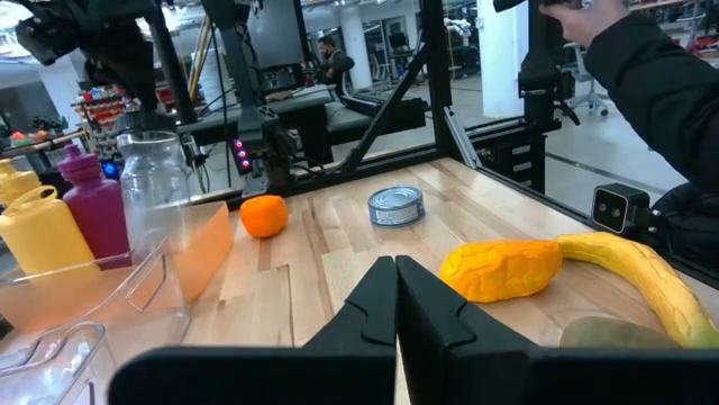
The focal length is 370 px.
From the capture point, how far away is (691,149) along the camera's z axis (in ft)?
1.157

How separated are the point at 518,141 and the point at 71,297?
84.2cm

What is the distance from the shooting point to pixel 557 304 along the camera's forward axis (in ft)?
1.066

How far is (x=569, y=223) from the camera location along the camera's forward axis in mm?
447

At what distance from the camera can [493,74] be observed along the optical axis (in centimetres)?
361.1

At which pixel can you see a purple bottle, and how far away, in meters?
[97, 214], 0.497 meters

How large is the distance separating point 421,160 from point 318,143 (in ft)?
1.323

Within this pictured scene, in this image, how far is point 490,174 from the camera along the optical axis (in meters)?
0.649

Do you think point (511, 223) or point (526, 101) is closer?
point (511, 223)

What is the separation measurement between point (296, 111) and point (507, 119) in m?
0.573

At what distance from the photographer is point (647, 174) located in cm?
213.6

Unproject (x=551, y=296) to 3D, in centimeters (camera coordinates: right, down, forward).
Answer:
(17.5, 8.4, 33.6)

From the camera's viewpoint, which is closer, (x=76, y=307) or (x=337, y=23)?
(x=76, y=307)

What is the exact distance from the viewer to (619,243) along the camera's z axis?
1.089 feet

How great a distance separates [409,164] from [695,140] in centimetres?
48.9

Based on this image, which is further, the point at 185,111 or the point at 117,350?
the point at 185,111

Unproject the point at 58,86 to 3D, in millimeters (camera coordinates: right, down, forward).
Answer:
(-3318, -1309, 3929)

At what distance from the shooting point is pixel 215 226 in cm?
51.0
